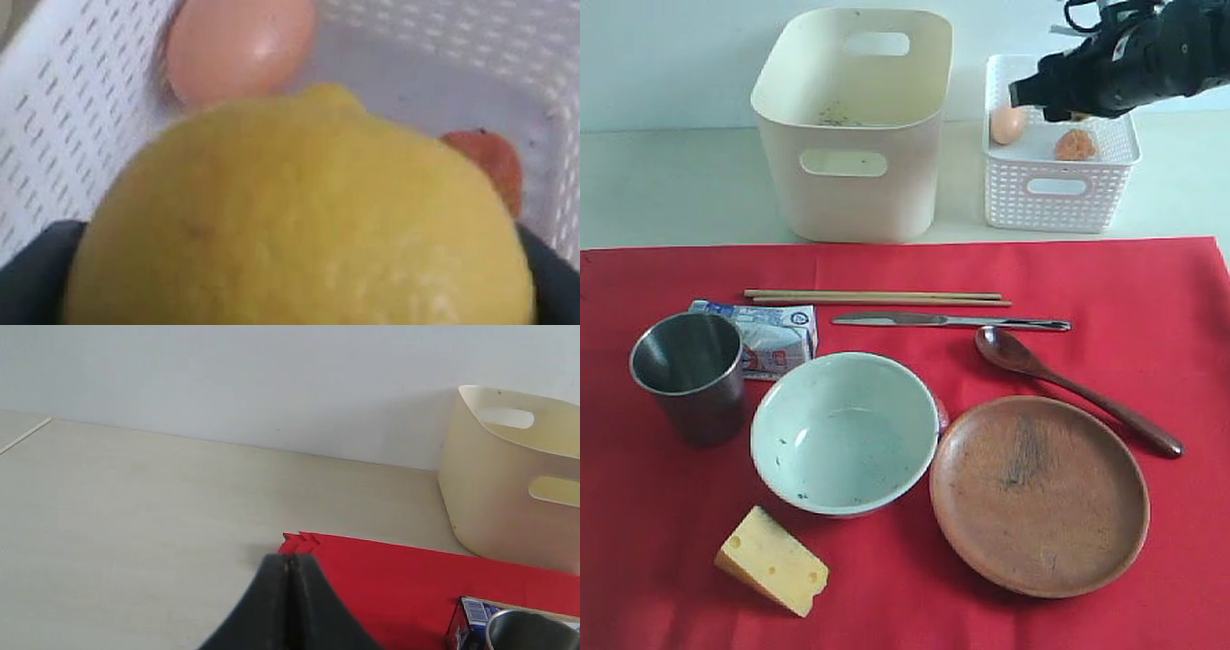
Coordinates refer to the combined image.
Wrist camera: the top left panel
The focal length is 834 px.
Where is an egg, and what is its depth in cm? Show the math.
Pixel: (240, 27)
Opposite edges: (162, 47), (316, 15)
Apparent size = √((316 − 162)² + (47 − 15)²) = 157 px
Actual size ≈ 5.2 cm
Distance from the camera = focal length × actual size ÷ apparent size = 834 × 5.2 ÷ 157 = 27.6 cm
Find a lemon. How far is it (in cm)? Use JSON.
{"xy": [302, 253], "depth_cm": 8.2}
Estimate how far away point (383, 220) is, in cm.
8.5
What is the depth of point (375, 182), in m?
0.09
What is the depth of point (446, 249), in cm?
8.6
